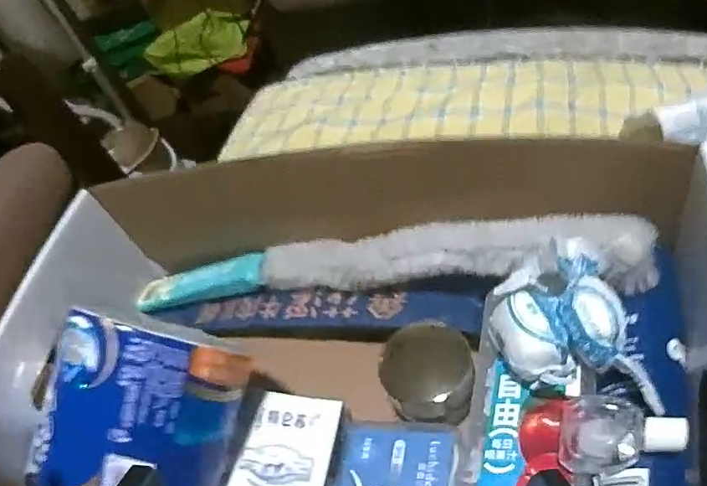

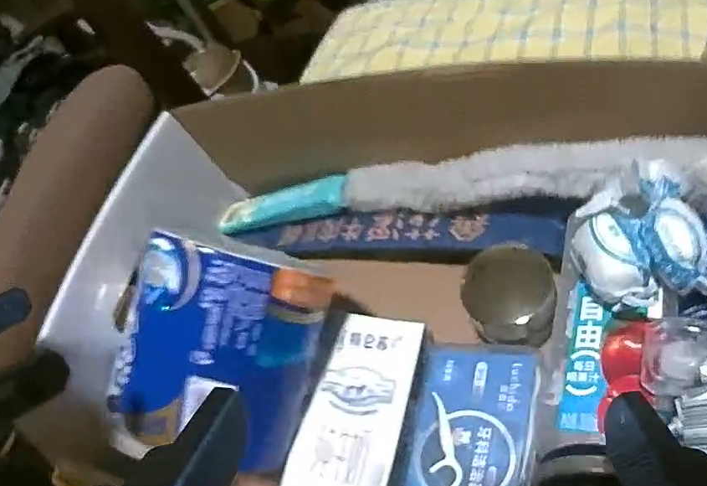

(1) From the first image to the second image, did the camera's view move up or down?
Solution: down
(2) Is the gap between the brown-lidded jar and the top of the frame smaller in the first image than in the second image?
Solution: no
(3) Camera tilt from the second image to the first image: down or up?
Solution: up
